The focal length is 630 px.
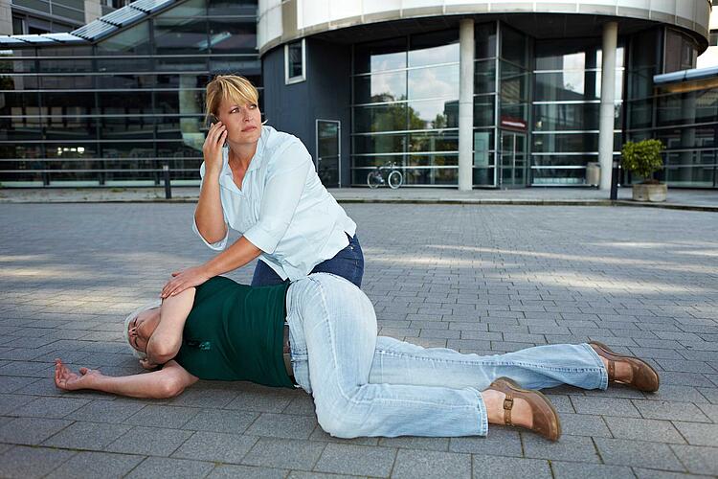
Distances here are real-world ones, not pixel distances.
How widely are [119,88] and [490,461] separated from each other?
3029 cm

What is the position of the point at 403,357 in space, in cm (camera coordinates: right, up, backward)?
(21, -56, -297)

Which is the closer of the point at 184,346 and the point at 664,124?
the point at 184,346

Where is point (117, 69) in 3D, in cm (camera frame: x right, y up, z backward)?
(-1128, 793, -2931)

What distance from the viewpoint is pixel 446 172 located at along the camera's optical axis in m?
26.1

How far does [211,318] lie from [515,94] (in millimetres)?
24947

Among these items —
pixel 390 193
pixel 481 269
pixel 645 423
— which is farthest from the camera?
pixel 390 193

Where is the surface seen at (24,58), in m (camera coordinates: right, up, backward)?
(-15.62, 8.42, -29.33)

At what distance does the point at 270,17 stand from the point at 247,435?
26.2 meters

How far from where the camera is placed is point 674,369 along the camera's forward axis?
144 inches

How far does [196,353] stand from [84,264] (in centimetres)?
548

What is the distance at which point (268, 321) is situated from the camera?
286cm

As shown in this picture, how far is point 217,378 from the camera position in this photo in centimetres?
312

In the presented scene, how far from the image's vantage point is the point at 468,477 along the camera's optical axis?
240 cm

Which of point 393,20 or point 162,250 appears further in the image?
point 393,20

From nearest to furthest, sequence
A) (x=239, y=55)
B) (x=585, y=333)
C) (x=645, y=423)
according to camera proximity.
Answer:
(x=645, y=423) → (x=585, y=333) → (x=239, y=55)

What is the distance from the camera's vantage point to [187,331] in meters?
2.99

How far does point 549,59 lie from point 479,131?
17.9 ft

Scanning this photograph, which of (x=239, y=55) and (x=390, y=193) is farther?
(x=239, y=55)

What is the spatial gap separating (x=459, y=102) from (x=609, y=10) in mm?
6208

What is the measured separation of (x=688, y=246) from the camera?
29.8 ft

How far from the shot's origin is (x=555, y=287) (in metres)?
6.17

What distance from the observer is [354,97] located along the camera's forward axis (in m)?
28.5
